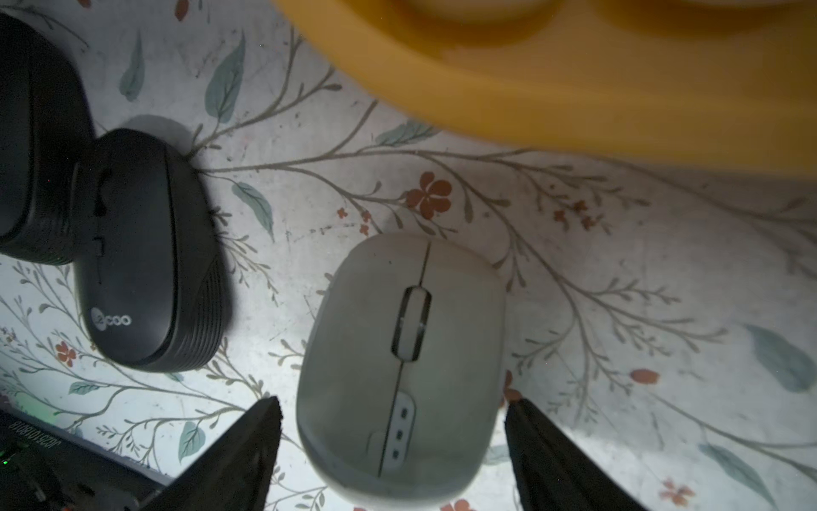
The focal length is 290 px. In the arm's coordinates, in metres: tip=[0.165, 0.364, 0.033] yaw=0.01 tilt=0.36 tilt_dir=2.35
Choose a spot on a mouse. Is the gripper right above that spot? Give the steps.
Mouse: pixel (401, 380)
Going straight down, the gripper lands at: (397, 413)
Gap right in the picture ~ 0.003 m
Gap up in the picture ~ 0.019 m
Picture right, in the arm's axes = (cos(yaw), sin(yaw)) = (cos(0.01), sin(0.01)) = (1.000, 0.010)
Picture up, in the arm's axes = (-sin(yaw), cos(yaw)) = (-0.010, 1.000)
Move = gap right * picture right + gap up * picture up = 0.003 * (1.000, 0.010) + 0.019 * (-0.010, 1.000) = (0.003, 0.019) m
New position = tip + move = (0.165, 0.364) + (0.003, 0.019) = (0.168, 0.383) m
Length of the move = sqrt(0.003**2 + 0.019**2) = 0.019 m
Lined up (within 0.02 m)? 0.019 < 0.02, so yes
